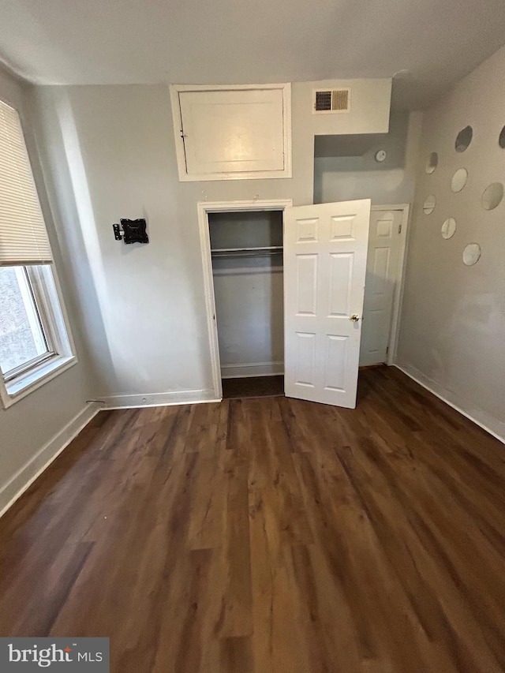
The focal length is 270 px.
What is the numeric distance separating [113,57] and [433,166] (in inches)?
125

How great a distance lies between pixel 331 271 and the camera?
262cm

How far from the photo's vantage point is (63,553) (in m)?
1.58

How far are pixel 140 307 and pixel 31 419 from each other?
1320 millimetres

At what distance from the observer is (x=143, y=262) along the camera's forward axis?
275 centimetres

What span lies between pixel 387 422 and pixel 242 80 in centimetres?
333

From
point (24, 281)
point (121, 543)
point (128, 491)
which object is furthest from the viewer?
point (24, 281)

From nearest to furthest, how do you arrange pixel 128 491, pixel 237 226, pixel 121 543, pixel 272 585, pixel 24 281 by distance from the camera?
pixel 272 585 < pixel 121 543 < pixel 128 491 < pixel 24 281 < pixel 237 226

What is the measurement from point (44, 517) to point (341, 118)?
12.9ft

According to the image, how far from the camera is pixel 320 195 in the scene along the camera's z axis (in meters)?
3.28

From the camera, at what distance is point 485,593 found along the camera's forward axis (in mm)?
1296

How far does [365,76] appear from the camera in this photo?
7.91ft

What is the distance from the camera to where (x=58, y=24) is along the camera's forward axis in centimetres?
171

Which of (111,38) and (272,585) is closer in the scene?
(272,585)

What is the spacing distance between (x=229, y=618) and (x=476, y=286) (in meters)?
3.03

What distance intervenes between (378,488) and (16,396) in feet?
8.75

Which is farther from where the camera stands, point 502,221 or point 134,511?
point 502,221

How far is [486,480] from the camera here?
6.29 feet

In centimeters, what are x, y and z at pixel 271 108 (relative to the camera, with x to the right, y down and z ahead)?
(17, -205, 247)

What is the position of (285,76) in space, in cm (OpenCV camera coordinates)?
(28, -221, 234)

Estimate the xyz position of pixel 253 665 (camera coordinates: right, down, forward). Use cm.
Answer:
(0, 131, 109)

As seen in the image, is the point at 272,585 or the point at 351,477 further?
the point at 351,477

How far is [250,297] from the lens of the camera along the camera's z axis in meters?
3.61
